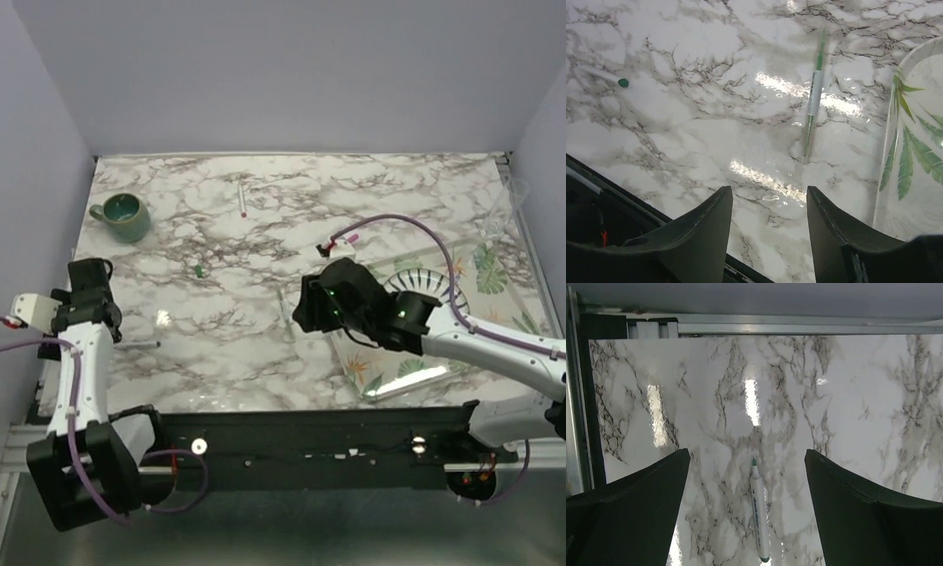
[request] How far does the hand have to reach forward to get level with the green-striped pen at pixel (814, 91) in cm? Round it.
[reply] Along where the gripper points, the separation between its tips and the green-striped pen at pixel (814, 91) is 16 cm.
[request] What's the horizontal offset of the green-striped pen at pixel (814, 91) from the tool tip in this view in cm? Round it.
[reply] Relative to the jaws, the side-to-side position of the green-striped pen at pixel (814, 91) is 5 cm to the right.
